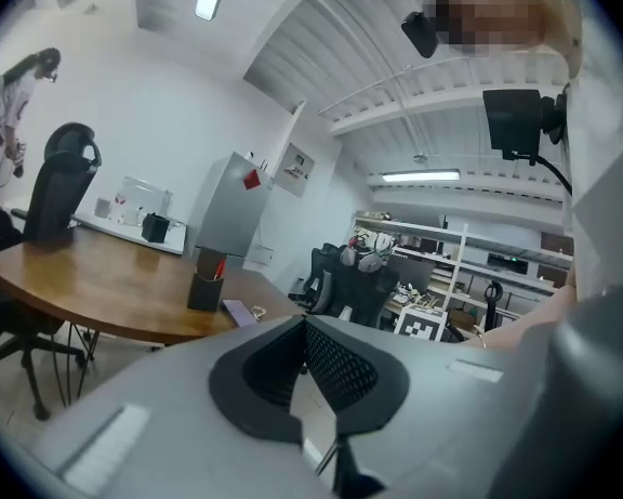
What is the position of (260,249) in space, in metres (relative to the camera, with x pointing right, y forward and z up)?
(-0.651, 2.012, -0.004)

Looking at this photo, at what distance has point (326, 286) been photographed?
139.8 cm

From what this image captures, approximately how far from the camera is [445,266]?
207.4 centimetres

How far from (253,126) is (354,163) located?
214.5cm

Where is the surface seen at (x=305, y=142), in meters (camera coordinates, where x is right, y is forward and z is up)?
(-0.074, 2.016, 1.502)

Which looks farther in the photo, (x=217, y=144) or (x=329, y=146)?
(x=329, y=146)

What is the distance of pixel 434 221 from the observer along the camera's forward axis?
3318 mm

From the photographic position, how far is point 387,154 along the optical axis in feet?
8.292

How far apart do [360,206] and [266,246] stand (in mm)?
2424

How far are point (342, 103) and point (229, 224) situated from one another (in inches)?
86.42

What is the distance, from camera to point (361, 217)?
3.294 metres

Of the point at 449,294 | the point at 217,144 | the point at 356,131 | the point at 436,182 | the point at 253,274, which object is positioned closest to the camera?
the point at 253,274

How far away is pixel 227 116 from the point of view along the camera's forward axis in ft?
4.722

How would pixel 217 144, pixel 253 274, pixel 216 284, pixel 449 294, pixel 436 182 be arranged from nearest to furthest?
pixel 216 284
pixel 253 274
pixel 217 144
pixel 449 294
pixel 436 182

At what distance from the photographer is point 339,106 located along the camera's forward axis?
1.835 meters

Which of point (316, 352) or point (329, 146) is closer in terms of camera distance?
point (316, 352)

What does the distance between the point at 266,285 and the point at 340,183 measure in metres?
2.638

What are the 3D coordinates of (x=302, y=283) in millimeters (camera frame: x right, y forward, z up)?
(-150, 2682, -558)

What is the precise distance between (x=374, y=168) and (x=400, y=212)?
4.293 ft

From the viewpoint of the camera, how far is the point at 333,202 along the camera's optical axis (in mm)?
2912

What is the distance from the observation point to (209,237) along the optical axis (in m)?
1.215

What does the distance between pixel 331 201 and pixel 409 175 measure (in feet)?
4.507

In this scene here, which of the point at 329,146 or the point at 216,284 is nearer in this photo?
the point at 216,284
